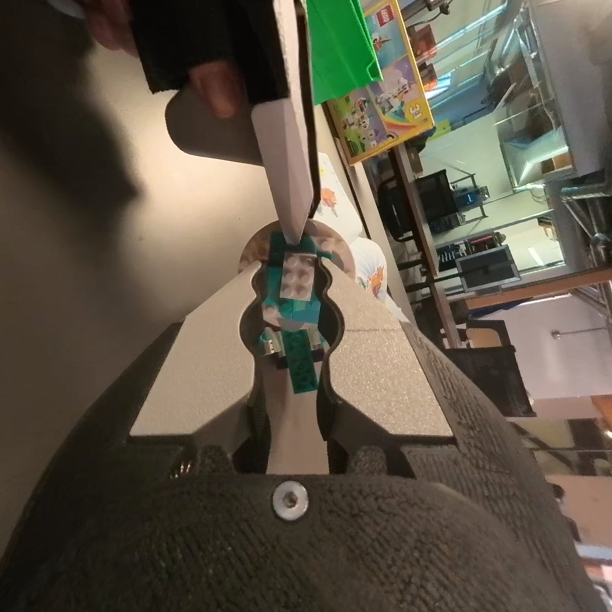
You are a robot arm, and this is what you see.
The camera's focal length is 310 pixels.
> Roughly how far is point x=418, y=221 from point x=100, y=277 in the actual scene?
roughly 2.33 m
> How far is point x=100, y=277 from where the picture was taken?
roughly 0.12 m
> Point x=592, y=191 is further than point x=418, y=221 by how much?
roughly 1.89 m
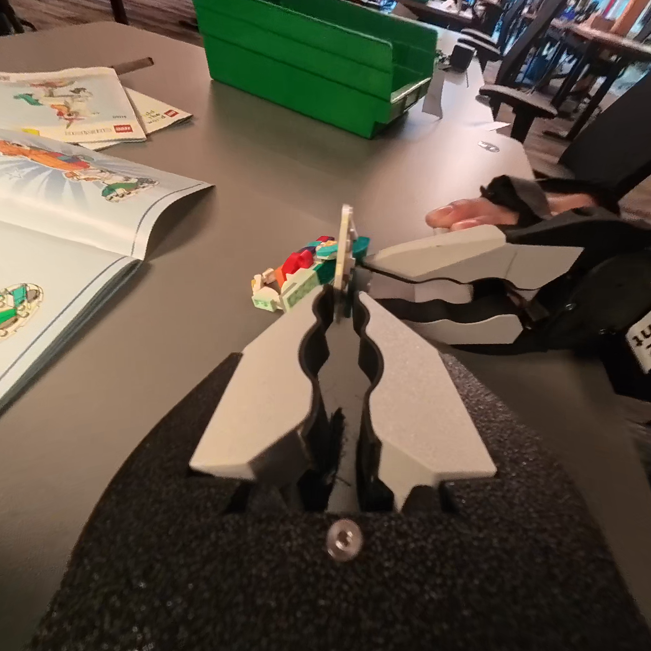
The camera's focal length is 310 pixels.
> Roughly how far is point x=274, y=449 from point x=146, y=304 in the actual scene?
roughly 0.17 m
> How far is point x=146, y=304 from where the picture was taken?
roughly 0.20 m
